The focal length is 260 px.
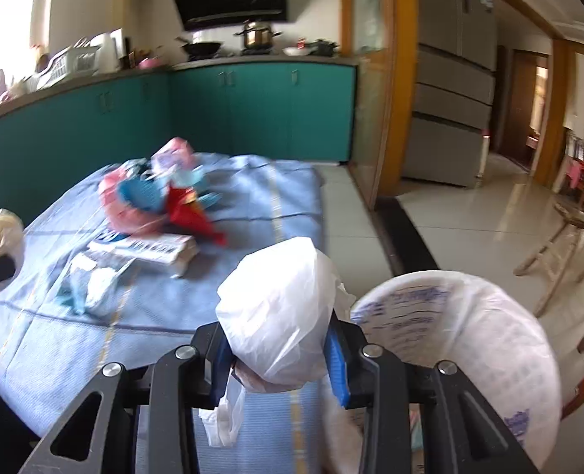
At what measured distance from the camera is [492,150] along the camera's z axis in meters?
3.279

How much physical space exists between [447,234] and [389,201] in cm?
39.4

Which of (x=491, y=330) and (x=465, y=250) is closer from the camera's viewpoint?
(x=491, y=330)

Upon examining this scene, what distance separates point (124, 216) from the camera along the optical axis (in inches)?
9.12

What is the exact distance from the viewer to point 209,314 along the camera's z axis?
20.3 centimetres

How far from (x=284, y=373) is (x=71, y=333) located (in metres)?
0.221

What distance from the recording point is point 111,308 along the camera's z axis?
0.637ft

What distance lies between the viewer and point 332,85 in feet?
4.801

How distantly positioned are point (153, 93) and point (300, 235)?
155.0 centimetres

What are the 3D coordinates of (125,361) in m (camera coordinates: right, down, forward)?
(-0.130, 0.099, 0.154)

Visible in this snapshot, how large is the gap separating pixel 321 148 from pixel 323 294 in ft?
5.833

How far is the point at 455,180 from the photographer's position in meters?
1.655

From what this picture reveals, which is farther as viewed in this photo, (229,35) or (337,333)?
(229,35)

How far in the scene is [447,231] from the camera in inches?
47.37

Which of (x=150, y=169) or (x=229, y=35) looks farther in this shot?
(x=229, y=35)

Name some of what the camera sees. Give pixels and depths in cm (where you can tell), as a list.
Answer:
- white plastic bag [279,318]: 8.8 cm
- clear blue wrapper [91,285]

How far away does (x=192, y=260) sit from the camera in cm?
25.7

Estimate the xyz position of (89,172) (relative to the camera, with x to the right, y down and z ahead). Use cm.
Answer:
(-86.7, -28.2, 82.7)
